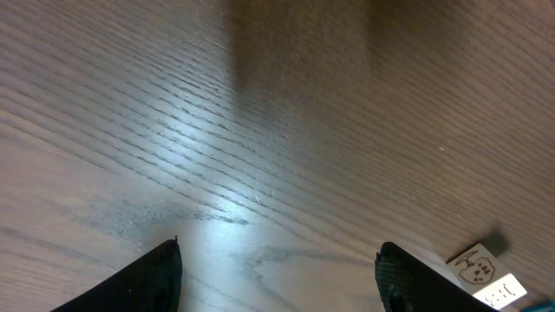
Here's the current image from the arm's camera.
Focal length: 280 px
**Question:** Would the hand remain short of the block at column 484, row 276 following a 4 inches forward move along its axis? Yes or no?
**Answer:** no

**Question:** Which way and how far, horizontally and vertically, to line the fingers up with the block at column 484, row 276? Roughly is fine.
**Answer:** In the wrist camera view, aligning the jaws with the block at column 484, row 276 takes a move of 6 inches right and 3 inches down.

